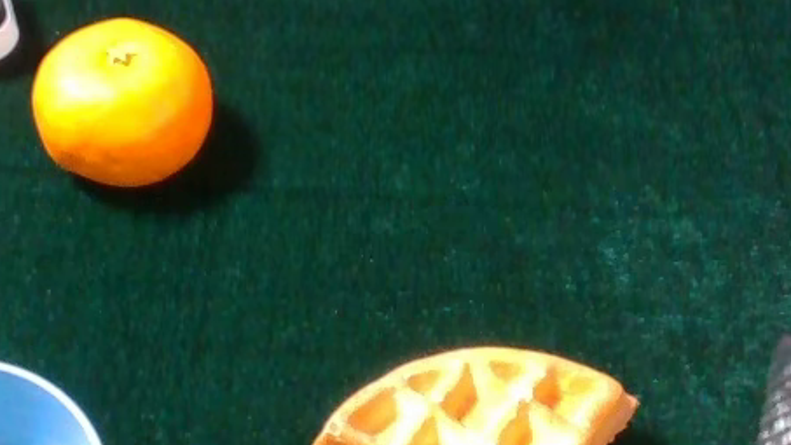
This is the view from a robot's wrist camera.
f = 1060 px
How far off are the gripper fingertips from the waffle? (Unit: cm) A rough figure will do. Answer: approx. 26 cm
